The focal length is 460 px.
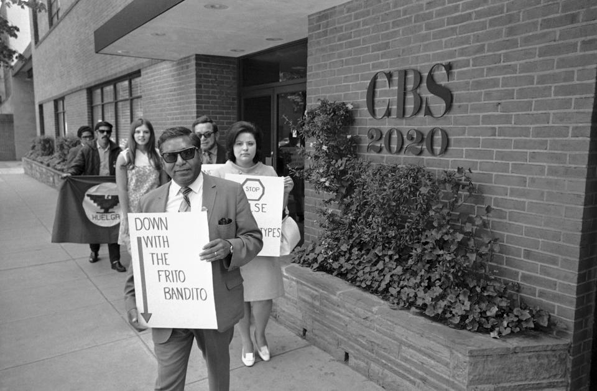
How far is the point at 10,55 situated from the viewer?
482 inches

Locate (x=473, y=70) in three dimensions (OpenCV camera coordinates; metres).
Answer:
(1.29, -0.92, 3.37)

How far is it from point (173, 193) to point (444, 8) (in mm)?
2578

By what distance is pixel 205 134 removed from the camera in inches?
172

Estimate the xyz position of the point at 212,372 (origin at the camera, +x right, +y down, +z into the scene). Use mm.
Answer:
(-473, 969, 2512)

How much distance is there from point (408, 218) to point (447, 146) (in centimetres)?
66

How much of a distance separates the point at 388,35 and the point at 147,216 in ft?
9.30

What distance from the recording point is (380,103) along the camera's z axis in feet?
13.8

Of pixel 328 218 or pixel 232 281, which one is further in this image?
pixel 328 218

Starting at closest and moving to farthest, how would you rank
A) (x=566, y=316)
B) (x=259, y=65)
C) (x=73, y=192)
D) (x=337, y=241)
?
(x=566, y=316) → (x=337, y=241) → (x=73, y=192) → (x=259, y=65)

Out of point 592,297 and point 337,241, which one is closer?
point 592,297

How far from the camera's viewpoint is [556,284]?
295 cm

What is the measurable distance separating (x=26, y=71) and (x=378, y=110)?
29299 millimetres

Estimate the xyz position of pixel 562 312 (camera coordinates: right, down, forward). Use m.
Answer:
(1.69, 0.75, 2.93)

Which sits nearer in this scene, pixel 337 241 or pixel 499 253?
pixel 499 253

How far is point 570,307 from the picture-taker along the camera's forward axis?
2885 mm

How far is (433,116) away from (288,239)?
1.53 metres

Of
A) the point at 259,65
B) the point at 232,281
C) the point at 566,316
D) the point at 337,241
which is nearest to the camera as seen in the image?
the point at 232,281

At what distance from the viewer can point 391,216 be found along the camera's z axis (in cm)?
375

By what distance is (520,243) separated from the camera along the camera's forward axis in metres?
3.14

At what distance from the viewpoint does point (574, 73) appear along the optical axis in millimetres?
2803

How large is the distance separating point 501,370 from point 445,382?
34 centimetres

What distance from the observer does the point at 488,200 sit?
3320mm
